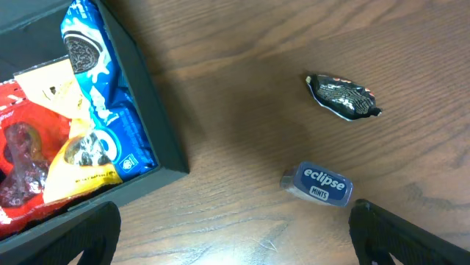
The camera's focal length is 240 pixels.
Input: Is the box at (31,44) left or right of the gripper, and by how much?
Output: From here, 200 mm to the left.
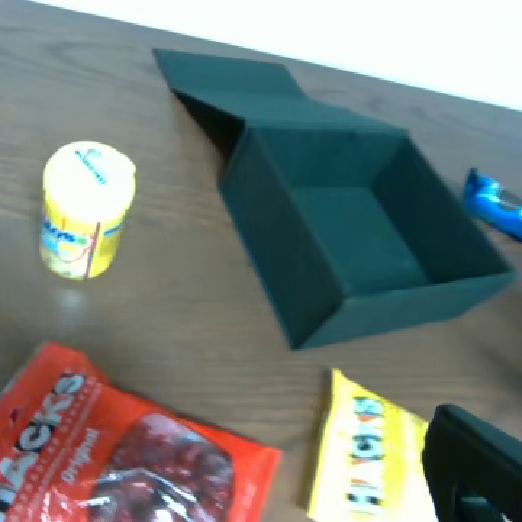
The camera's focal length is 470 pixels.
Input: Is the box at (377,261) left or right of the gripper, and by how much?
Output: From here, 172 mm to the right.
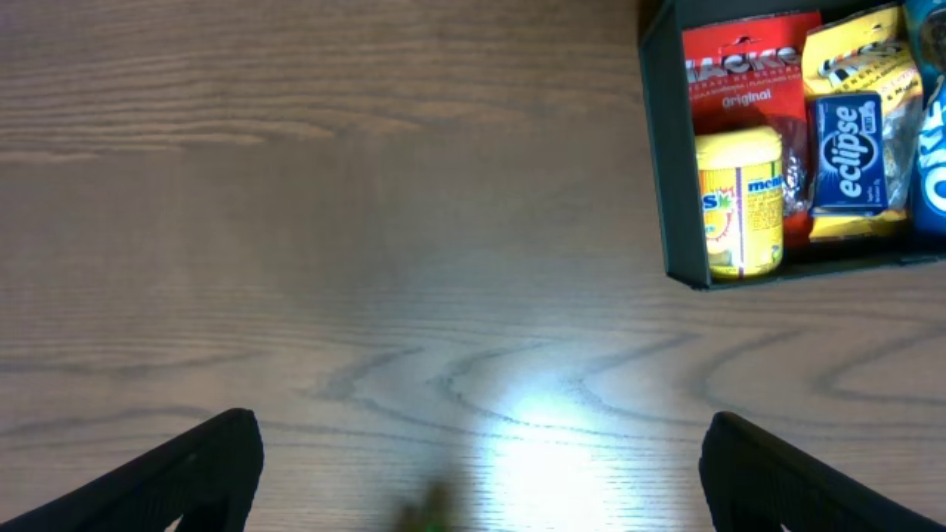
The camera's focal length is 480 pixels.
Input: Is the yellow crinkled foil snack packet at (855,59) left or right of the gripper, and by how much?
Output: From here, 249 mm to the right.
